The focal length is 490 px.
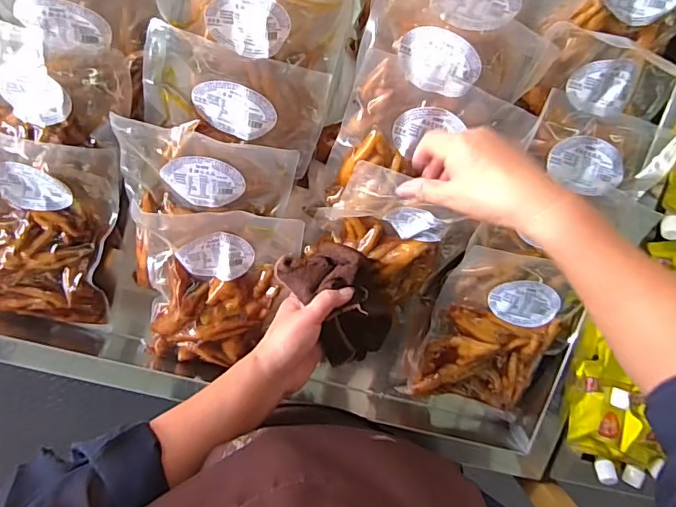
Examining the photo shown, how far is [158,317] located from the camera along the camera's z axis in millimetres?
568

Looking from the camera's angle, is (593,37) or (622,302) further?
(593,37)

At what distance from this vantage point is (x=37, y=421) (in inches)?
60.77

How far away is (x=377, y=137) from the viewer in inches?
18.47

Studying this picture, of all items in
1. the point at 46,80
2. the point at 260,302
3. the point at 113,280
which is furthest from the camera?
the point at 113,280

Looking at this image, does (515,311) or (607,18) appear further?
(515,311)

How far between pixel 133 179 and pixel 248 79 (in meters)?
0.166

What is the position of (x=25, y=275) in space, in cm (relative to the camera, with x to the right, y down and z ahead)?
(-34.8, 2.3, 54.5)

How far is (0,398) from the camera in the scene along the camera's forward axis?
153.1 cm

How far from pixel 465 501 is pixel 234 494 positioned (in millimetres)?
136

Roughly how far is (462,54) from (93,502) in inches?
18.09

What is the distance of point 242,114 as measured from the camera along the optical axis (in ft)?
1.537

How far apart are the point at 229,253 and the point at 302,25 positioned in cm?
23.8

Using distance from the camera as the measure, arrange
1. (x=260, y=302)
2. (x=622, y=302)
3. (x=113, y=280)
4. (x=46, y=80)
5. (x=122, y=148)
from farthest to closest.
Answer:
(x=113, y=280) → (x=260, y=302) → (x=122, y=148) → (x=46, y=80) → (x=622, y=302)

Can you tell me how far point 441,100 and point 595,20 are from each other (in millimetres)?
161

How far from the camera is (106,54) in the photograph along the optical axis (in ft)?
1.511

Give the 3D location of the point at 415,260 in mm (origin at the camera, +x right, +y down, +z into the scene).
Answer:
(84, 7, 541)

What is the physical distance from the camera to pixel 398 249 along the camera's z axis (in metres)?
0.532

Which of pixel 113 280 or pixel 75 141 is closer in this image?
pixel 75 141

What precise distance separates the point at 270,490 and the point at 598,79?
1.536ft

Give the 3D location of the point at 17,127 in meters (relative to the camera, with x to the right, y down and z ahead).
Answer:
(-0.314, -0.124, 0.469)

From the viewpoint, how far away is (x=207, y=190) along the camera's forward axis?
498mm

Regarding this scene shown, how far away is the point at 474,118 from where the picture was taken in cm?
47.4
